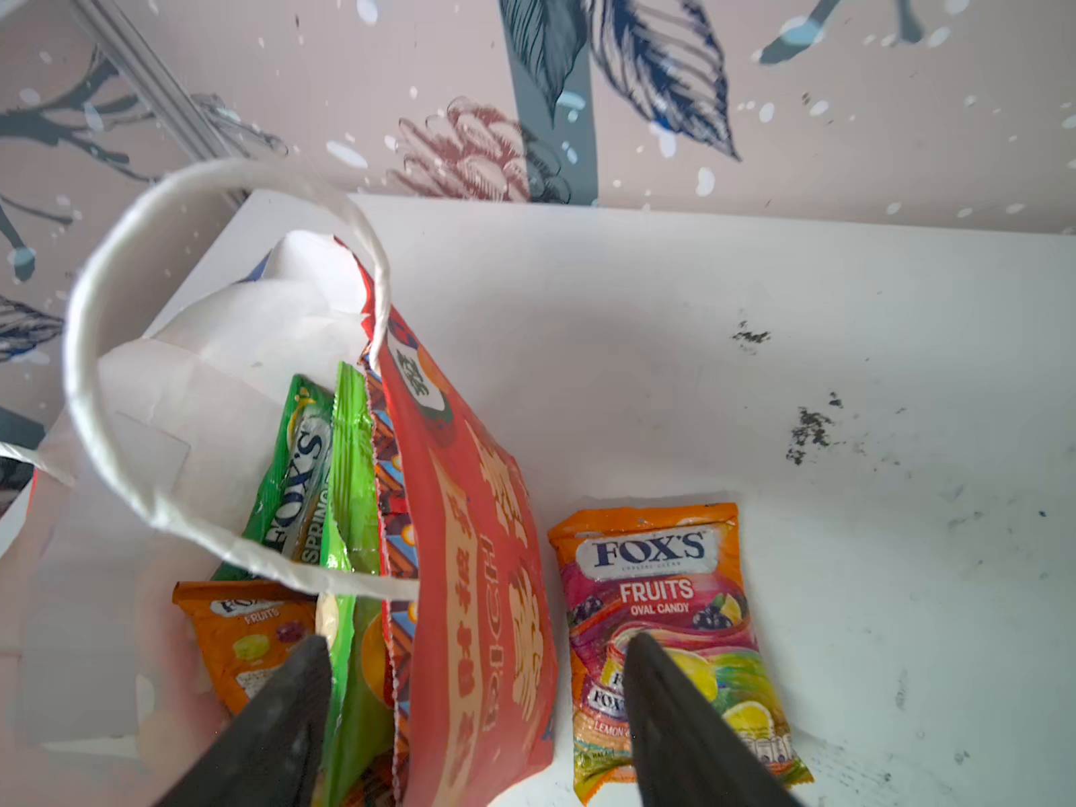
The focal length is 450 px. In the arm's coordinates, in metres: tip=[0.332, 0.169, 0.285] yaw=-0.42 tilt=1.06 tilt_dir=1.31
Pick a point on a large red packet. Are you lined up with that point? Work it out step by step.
Large red packet: at (472, 640)
Spot straight below the gripper: (578, 687)
Error right in the picture ≈ -0.015 m
Error up in the picture ≈ 0.009 m
Picture right, in the arm's axes = (cos(yaw), sin(yaw)) = (cos(-0.42), sin(-0.42)) = (0.913, -0.408)
Picture up, in the arm's axes = (-sin(yaw), cos(yaw)) = (0.408, 0.913)
Move = error right × picture right + error up × picture up = -0.015 × (0.913, -0.408) + 0.009 × (0.408, 0.913) = (-0.010, 0.014) m
Target = tip + move = (0.332, 0.169) + (-0.010, 0.014) = (0.322, 0.183) m
Length of the move = √((-0.010)² + 0.014²) = 0.017 m
Lined up (within 0.02 m)? 0.017 < 0.02, so yes
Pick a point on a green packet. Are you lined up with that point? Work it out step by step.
Green packet: at (288, 514)
Spot straight below the gripper: (578, 687)
Error right in the picture ≈ -0.149 m
Error up in the picture ≈ 0.084 m
Picture right, in the arm's axes = (cos(yaw), sin(yaw)) = (cos(-0.42), sin(-0.42)) = (0.913, -0.408)
Picture up, in the arm's axes = (-sin(yaw), cos(yaw)) = (0.408, 0.913)
Move = error right × picture right + error up × picture up = -0.149 × (0.913, -0.408) + 0.084 × (0.408, 0.913) = (-0.102, 0.137) m
Target = tip + move = (0.332, 0.169) + (-0.102, 0.137) = (0.230, 0.306) m
Length of the move = √((-0.102)² + 0.137²) = 0.171 m
Lined up (within 0.02 m)? 0.171 ≥ 0.02, so no
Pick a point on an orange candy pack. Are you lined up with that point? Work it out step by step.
Orange candy pack: at (651, 575)
Spot straight below the gripper: (578, 687)
Error right in the picture ≈ 0.057 m
Error up in the picture ≈ 0.059 m
Picture right, in the arm's axes = (cos(yaw), sin(yaw)) = (cos(-0.42), sin(-0.42)) = (0.913, -0.408)
Picture up, in the arm's axes = (-sin(yaw), cos(yaw)) = (0.408, 0.913)
Move = error right × picture right + error up × picture up = 0.057 × (0.913, -0.408) + 0.059 × (0.408, 0.913) = (0.076, 0.031) m
Target = tip + move = (0.332, 0.169) + (0.076, 0.031) = (0.408, 0.200) m
Length of the move = √(0.076² + 0.031²) = 0.082 m
Lined up (within 0.02 m)? 0.082 ≥ 0.02, so no
